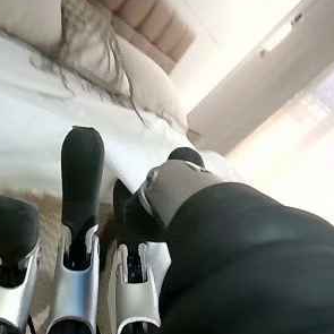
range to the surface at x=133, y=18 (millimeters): 1568
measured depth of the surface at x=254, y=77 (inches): 107.4
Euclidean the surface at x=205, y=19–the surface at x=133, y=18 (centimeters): 69.7
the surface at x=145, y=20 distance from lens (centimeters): 163.2
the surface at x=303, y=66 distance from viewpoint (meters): 2.677
